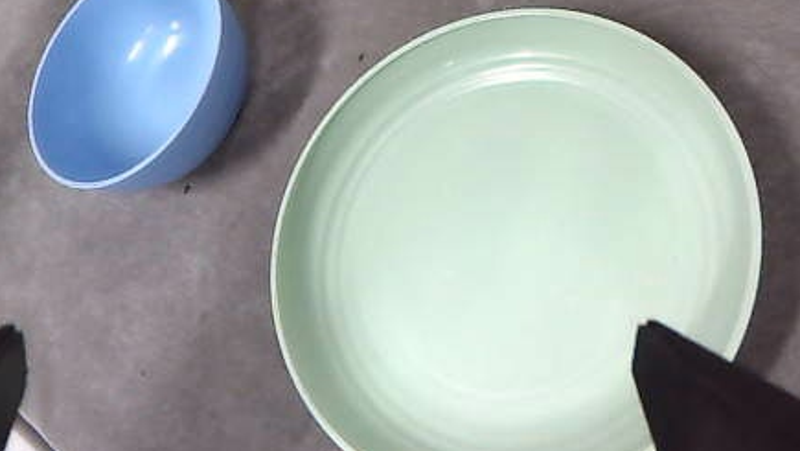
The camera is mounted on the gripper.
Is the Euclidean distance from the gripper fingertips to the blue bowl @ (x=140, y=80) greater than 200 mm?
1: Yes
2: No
1
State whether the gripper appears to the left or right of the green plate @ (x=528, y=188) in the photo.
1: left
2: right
1
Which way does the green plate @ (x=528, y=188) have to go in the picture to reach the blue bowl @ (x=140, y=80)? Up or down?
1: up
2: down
1
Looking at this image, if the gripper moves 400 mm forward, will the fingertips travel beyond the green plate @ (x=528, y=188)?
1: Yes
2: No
1
